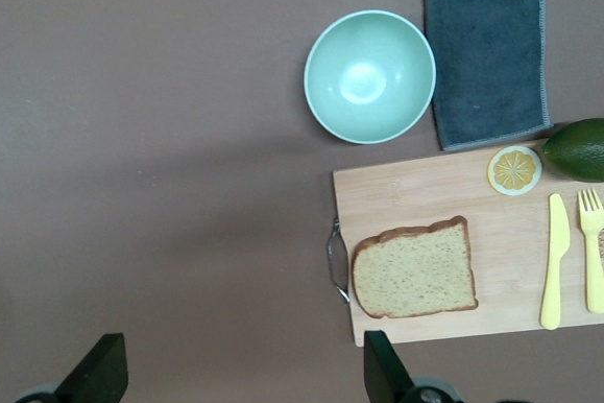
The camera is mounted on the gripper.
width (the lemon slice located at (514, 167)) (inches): 2.3
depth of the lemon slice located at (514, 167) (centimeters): 45.9
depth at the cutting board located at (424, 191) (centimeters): 47.7
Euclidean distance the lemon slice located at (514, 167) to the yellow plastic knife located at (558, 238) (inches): 4.1
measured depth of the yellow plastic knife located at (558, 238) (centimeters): 47.4
